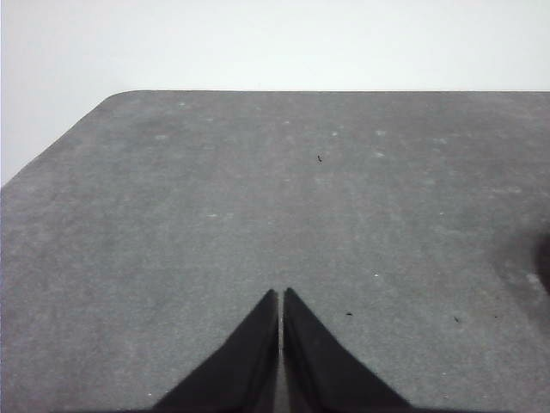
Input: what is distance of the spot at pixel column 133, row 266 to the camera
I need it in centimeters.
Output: 30.8 centimeters
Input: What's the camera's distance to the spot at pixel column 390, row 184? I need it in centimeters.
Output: 42.2 centimeters
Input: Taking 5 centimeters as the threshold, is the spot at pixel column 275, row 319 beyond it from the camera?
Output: yes
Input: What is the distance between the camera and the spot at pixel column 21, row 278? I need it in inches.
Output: 11.7 inches
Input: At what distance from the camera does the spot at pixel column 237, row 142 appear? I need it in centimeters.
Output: 50.9 centimeters
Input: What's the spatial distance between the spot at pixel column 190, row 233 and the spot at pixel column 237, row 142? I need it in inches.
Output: 7.8 inches
